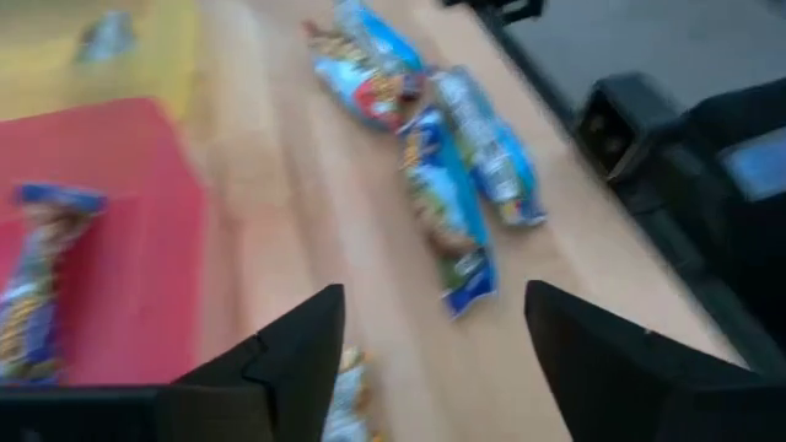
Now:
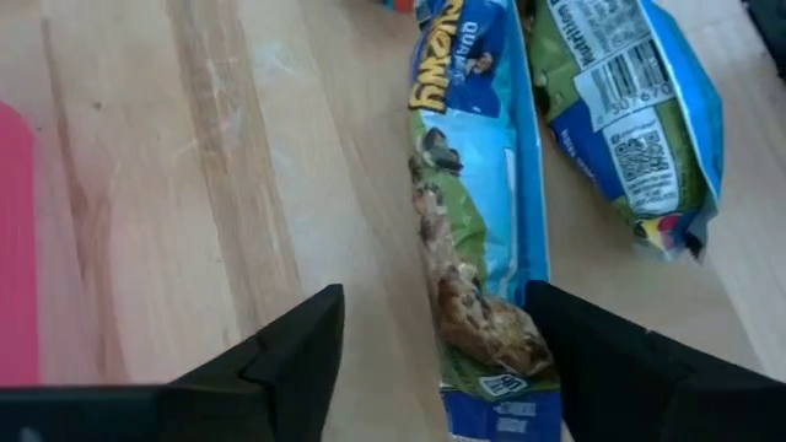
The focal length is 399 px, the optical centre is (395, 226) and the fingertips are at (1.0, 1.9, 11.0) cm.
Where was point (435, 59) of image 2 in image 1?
[412, 147]
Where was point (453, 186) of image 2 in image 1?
[429, 193]
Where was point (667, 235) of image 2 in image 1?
[519, 209]
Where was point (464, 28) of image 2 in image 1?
[425, 133]
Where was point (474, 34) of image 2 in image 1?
[430, 135]
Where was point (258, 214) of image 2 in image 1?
[325, 224]
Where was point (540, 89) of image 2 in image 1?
[462, 160]
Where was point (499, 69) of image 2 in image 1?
[442, 150]
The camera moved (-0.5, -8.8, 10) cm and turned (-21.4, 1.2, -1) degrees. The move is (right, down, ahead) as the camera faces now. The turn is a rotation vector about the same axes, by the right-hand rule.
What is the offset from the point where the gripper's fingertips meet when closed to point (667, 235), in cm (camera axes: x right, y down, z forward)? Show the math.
Match in image 1: (519, 209)
Lens distortion: small
Without the rotation = (519, 209) rotated by (21.4, -1.2, 1) degrees = (522, 53)
Parallax in y = 53 - 235 = -182 px
Pixels from centre = 53 - 226 = -173 px
Depth = (focal length · move down - pixels from centre · move ahead) / parallax = (399 · (-8.8) - (-173) · 10) / (-182) = (-3511.2 - (-1730)) / (-182) = -1781.2 / (-182) = 9.8 cm
Right of the camera = (x - centre x) · depth / focal length = (667 - 395) · 9.8 / 399 = 6.7 cm
Down from the camera = (y - centre y) · depth / focal length = (235 - 226) · 9.8 / 399 = 0.2 cm
Offset = (right, down, depth) - fingertips = (6.7, 0.2, 9.8) - (1.0, 1.9, 11.0) = (5.7, -1.7, -1.2) cm
Would the fingertips close on that exact spot? no
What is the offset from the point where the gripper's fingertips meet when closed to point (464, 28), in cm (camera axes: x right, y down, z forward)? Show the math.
Match in image 1: (425, 133)
Lens distortion: small
Without the rotation = (425, 133) rotated by (21.4, -1.2, 1) degrees = (425, -47)
Parallax in y = -47 - 28 = -75 px
Pixels from centre = -47 - 226 = -273 px
Depth = (focal length · move down - pixels from centre · move ahead) / parallax = (399 · (-8.8) - (-273) · 10) / (-75) = (-3511.2 - (-2730)) / (-75) = -781.2 / (-75) = 10.4 cm
Right of the camera = (x - centre x) · depth / focal length = (464 - 395) · 10.4 / 399 = 1.8 cm
Down from the camera = (y - centre y) · depth / focal length = (28 - 226) · 10.4 / 399 = -5.2 cm
Offset = (right, down, depth) - fingertips = (1.8, -5.2, 10.4) - (1.0, 1.9, 11.0) = (0.8, -7.1, -0.6) cm
Would the fingertips close on that exact spot? no
